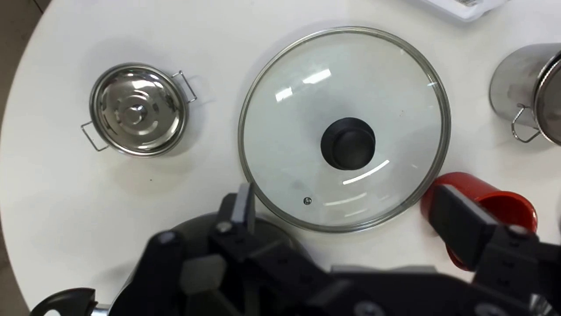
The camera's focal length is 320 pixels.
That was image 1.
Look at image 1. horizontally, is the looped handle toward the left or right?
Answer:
Right.
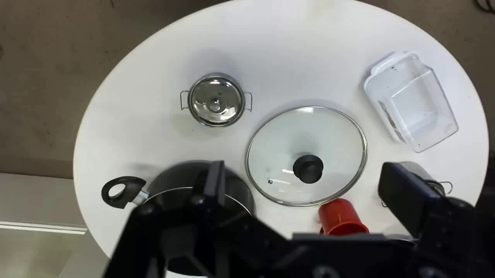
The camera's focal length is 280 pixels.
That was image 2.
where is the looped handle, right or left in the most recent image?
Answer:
Left.
